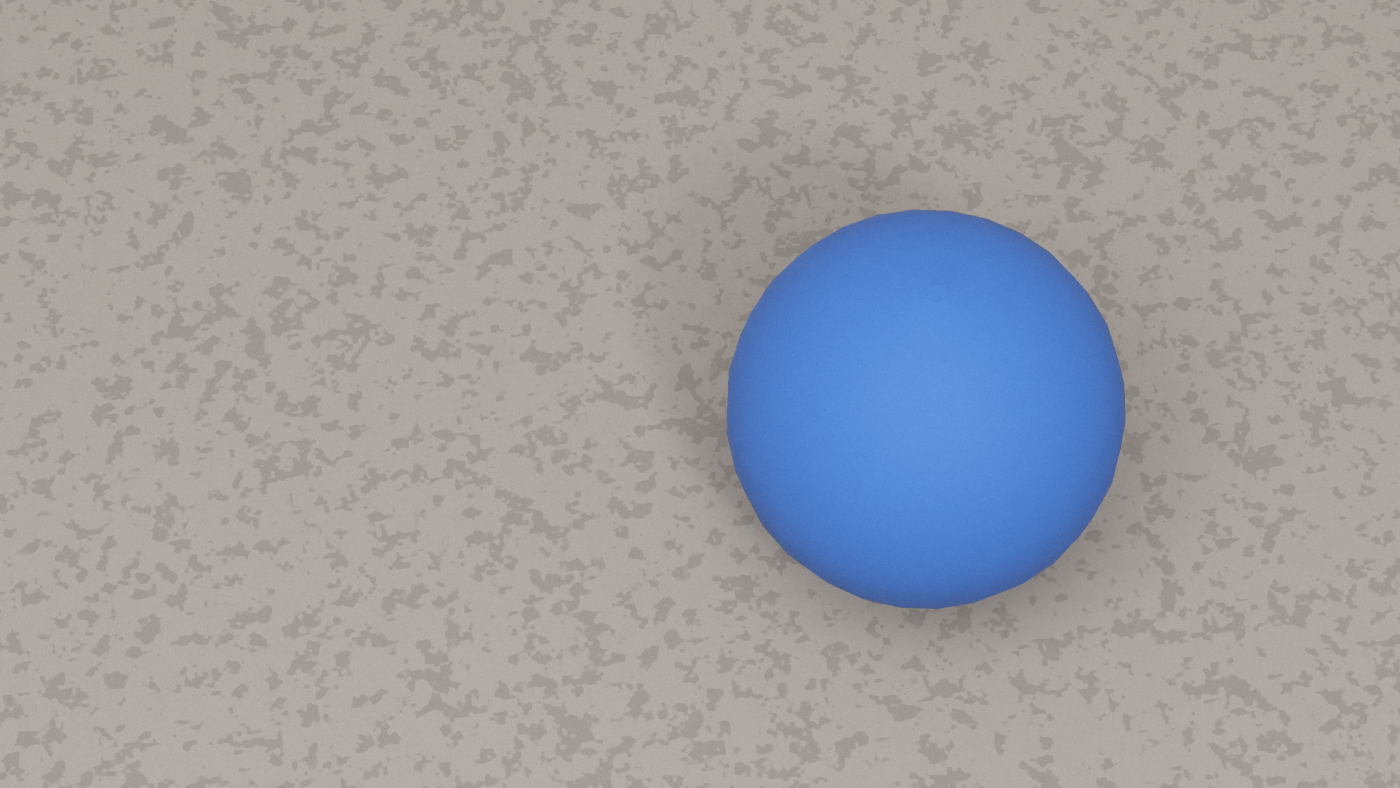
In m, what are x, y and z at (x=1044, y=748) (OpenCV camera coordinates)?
(0.049, 0.051, 0.545)

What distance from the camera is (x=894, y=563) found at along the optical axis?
20.66 inches

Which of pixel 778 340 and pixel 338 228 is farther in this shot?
pixel 338 228

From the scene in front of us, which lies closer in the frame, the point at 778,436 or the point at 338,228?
the point at 778,436

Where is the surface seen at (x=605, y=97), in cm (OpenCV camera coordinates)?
(-1.5, -4.7, 61.0)

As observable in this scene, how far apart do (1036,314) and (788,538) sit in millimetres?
47

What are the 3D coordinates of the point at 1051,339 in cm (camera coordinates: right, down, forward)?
(4.8, -0.7, 52.2)

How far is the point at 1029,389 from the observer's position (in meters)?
0.52

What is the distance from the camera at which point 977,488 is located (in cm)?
51.7

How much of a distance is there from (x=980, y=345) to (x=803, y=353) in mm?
25

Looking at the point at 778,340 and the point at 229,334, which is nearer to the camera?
the point at 778,340

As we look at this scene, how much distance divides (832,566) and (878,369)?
0.03m

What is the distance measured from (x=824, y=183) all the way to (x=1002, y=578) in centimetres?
9.4

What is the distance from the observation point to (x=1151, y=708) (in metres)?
0.55

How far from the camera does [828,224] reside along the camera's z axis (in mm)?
596

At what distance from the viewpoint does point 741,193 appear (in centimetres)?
60.0

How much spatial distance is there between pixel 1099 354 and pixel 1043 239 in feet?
0.23

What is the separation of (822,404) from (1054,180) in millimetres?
98

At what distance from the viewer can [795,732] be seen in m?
0.55

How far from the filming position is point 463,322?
586 millimetres

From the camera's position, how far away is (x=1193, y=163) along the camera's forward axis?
0.60 meters
